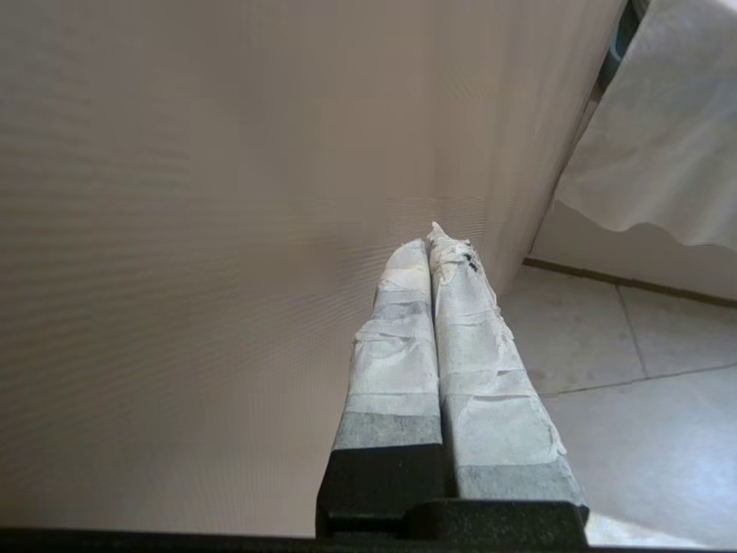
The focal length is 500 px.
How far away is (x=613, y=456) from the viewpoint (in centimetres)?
71.3

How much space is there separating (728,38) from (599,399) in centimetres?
53.8

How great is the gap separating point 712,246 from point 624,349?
0.232m

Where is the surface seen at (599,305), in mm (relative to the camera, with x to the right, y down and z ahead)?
(388, 48, 801)

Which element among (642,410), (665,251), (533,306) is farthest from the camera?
(533,306)

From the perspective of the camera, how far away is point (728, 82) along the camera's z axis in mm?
394

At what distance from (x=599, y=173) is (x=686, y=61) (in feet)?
0.504

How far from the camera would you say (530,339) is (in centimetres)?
79.9

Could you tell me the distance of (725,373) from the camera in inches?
28.72

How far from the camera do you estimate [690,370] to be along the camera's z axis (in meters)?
0.739

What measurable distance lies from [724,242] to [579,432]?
34.1cm

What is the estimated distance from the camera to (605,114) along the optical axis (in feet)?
1.502

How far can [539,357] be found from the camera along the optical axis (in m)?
0.785

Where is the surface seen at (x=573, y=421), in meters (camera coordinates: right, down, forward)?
(0.317, 0.223, 0.739)

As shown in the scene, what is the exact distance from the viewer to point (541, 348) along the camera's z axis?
790 millimetres

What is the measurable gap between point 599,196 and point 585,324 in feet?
0.975

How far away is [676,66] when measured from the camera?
0.399 meters

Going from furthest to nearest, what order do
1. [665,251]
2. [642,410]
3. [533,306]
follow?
[533,306] → [642,410] → [665,251]

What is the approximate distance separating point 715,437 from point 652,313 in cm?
20.3

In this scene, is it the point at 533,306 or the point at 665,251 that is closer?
the point at 665,251

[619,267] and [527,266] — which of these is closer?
[619,267]

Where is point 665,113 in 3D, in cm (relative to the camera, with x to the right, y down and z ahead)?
(27.3, -15.0, 43.6)

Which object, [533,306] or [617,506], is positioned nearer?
[617,506]
